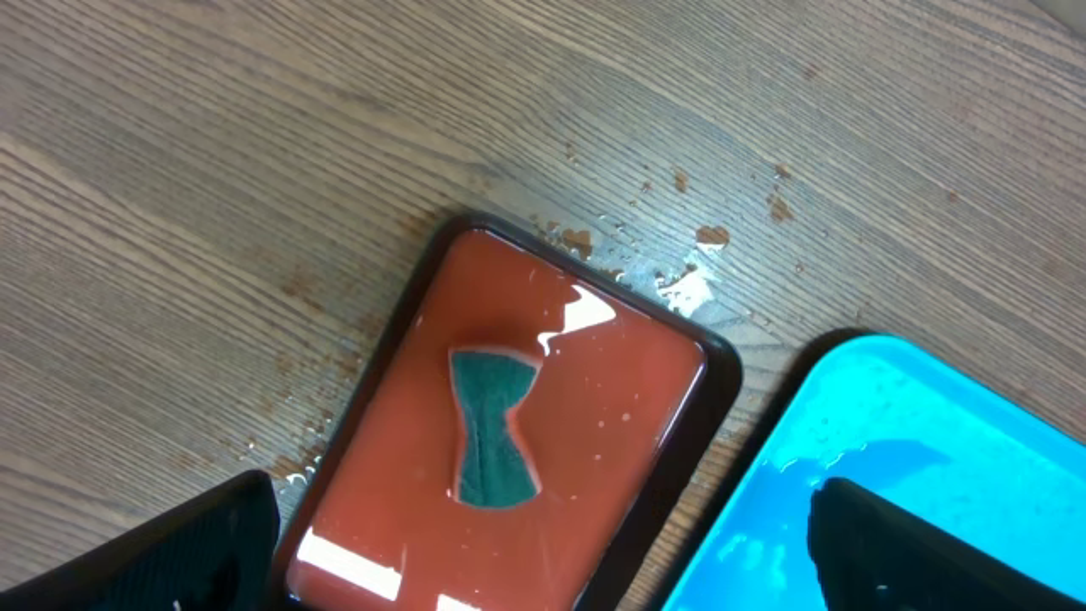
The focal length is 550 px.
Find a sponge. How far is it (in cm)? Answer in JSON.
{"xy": [496, 372], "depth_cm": 30.4}
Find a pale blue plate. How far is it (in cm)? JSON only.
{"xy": [891, 425], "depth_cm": 35.4}
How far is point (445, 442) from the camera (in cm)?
33.3
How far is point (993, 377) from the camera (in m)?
0.361
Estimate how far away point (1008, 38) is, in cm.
33.9
